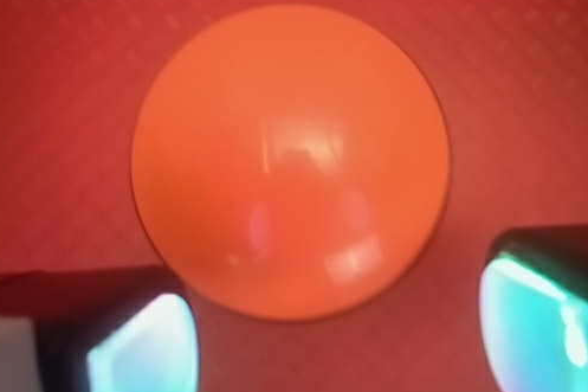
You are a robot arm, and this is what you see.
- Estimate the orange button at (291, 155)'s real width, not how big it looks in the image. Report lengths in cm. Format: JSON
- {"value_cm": 7.0}
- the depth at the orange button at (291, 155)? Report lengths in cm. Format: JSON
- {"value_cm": 8.5}
